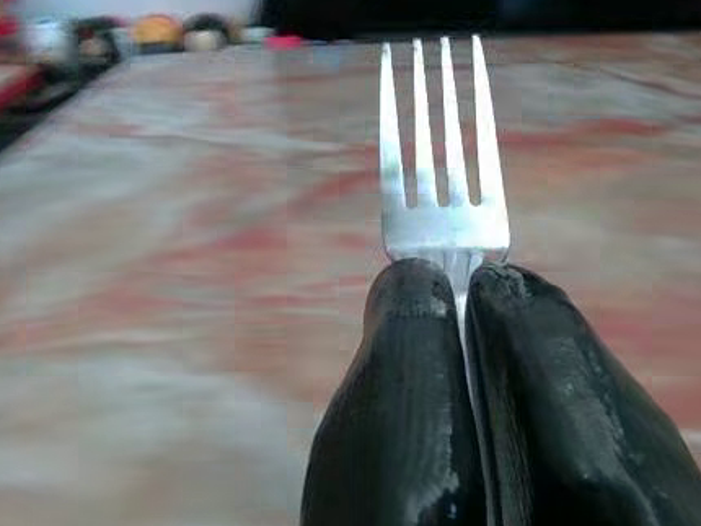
Prompt: How far away does pixel (80, 149) sit from the point where this was shot (meters)?
Response: 0.523 m

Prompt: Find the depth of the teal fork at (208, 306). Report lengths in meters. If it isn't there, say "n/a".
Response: n/a

Prompt: How far do you reckon pixel (114, 170) is from the fork at (444, 230) (meters)? If it isn't there, say "n/a".
Response: 0.409 m

